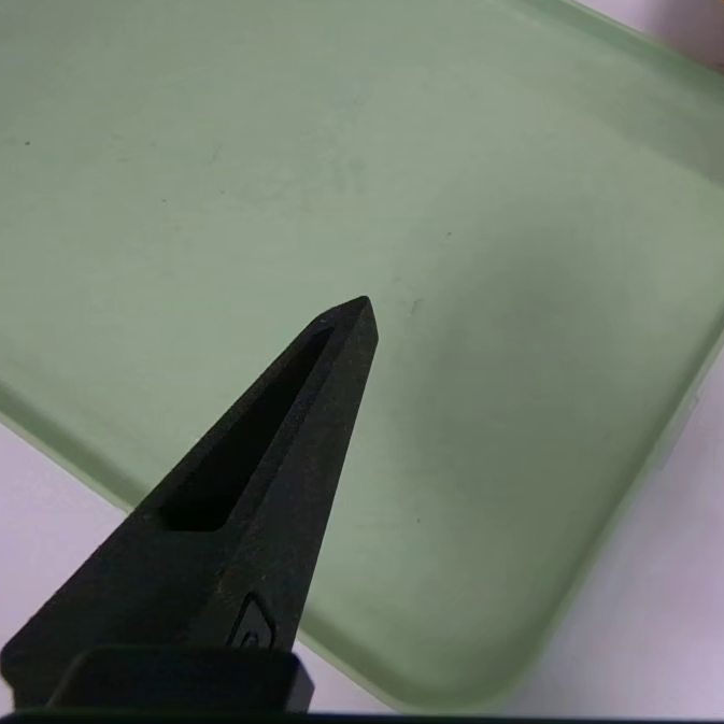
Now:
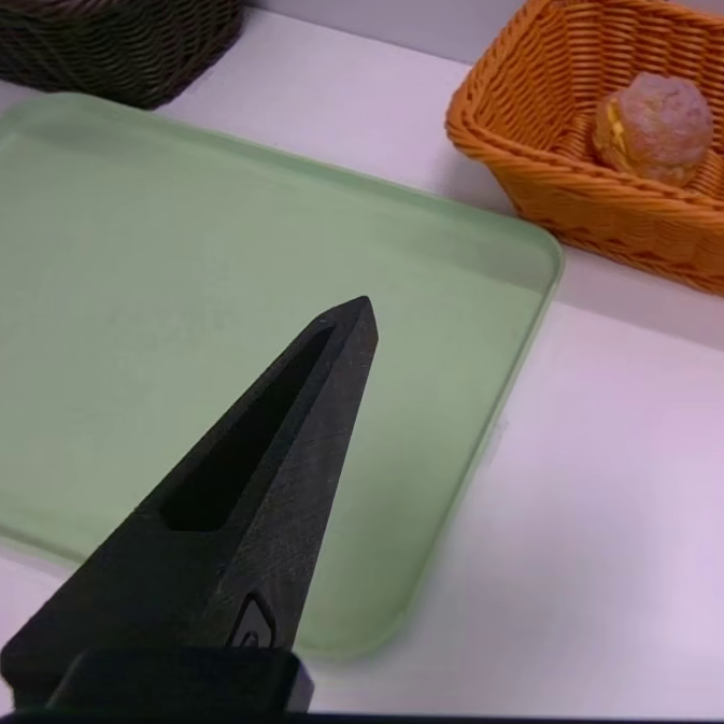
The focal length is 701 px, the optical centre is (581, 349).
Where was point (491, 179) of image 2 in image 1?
out of view
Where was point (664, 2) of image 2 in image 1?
out of view
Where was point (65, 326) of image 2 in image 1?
[164, 167]
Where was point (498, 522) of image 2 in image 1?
[667, 552]
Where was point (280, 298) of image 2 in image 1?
[423, 167]
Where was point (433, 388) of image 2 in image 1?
[606, 336]
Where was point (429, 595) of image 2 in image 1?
[562, 636]
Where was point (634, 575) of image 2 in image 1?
out of view
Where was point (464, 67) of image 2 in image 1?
out of view
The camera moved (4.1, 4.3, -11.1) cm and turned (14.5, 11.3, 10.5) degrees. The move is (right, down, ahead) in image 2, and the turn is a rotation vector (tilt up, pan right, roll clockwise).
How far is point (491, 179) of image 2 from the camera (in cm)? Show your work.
Match in image 1: out of view, so can't triangulate
Depth ≈ 47.2 cm
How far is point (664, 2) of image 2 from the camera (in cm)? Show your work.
Match in image 1: out of view, so can't triangulate
Depth ≈ 46.2 cm
